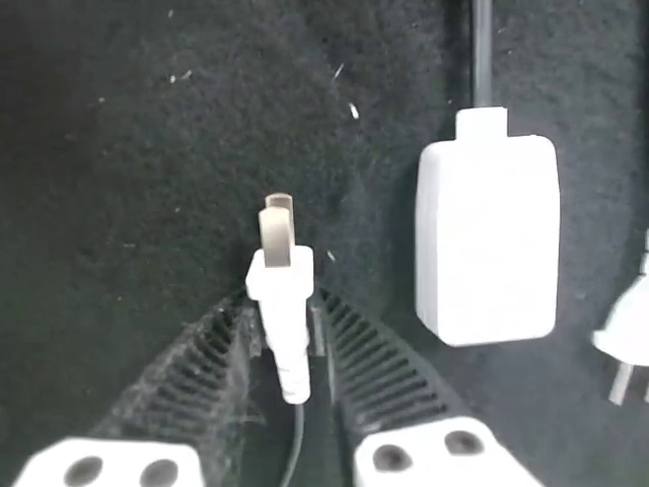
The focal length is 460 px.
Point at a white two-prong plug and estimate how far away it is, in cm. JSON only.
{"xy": [279, 275], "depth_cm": 10.9}
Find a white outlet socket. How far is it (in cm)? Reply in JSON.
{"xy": [487, 242], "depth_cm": 10.8}
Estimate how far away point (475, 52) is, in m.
0.117
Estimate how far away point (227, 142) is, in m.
0.114
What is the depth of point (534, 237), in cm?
10.9
